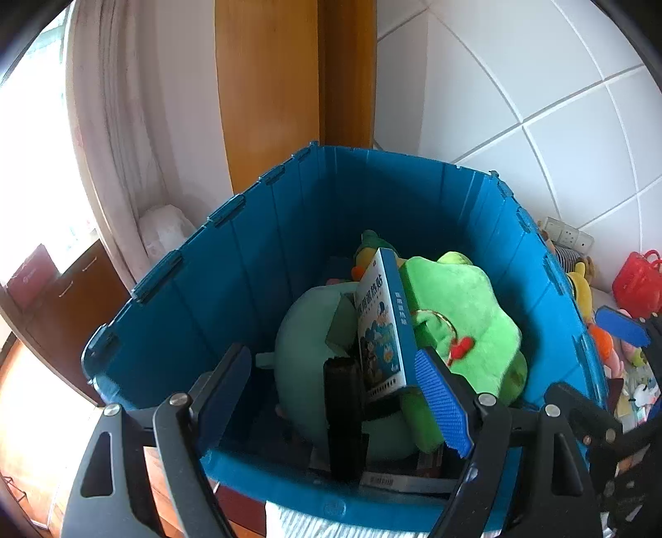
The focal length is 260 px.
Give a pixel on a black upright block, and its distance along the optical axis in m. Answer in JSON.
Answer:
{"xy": [344, 418], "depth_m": 0.221}

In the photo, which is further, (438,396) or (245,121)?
(245,121)

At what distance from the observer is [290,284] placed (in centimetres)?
44.6

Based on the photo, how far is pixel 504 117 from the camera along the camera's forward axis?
0.466 metres

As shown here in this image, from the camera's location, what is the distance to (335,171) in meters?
0.535

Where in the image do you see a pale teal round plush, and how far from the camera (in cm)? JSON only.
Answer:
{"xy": [306, 356], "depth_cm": 27.8}

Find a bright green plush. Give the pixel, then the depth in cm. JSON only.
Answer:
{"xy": [464, 315], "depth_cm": 23.0}

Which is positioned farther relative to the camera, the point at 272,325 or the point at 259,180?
the point at 272,325

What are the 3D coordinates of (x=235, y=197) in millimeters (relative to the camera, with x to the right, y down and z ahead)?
(-113, -100, 280)

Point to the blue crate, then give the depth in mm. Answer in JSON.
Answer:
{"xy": [265, 257], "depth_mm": 356}

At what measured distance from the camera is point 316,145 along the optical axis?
483mm

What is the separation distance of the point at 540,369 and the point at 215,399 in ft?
0.908

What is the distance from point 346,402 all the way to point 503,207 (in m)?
0.384

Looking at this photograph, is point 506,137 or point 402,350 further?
point 506,137

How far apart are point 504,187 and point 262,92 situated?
593 mm

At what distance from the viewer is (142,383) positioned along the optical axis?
16.3 cm

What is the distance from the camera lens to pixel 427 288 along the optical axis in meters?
0.264

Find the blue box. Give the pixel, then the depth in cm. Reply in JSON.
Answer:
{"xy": [385, 327], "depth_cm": 26.1}

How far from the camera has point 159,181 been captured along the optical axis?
0.963 meters

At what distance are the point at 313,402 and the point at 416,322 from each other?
139 millimetres

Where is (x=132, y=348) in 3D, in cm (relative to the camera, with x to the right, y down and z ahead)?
(-16.2, 5.6, 15.7)

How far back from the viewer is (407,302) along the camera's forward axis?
0.906 feet
